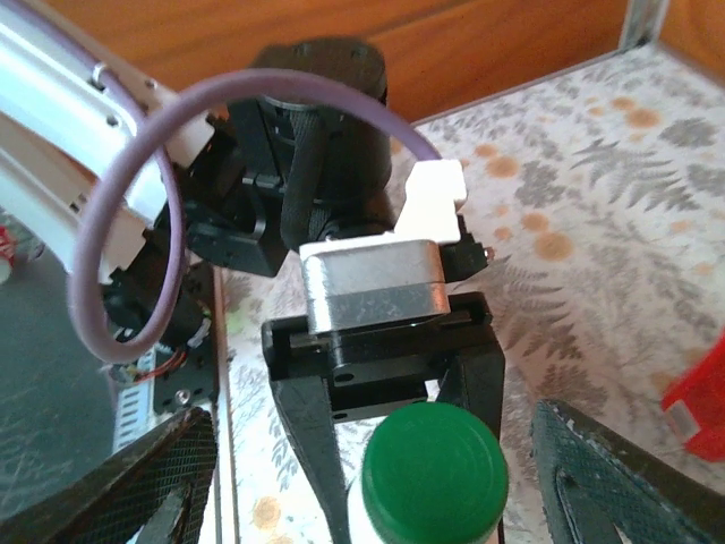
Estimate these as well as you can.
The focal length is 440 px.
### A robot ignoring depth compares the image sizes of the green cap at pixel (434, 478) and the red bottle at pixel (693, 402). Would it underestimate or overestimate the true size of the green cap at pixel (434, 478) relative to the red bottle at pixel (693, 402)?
Overestimate.

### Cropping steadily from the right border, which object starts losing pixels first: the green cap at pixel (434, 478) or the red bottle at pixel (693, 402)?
The red bottle.

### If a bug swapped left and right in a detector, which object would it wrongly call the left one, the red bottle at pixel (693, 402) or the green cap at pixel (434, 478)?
The red bottle.

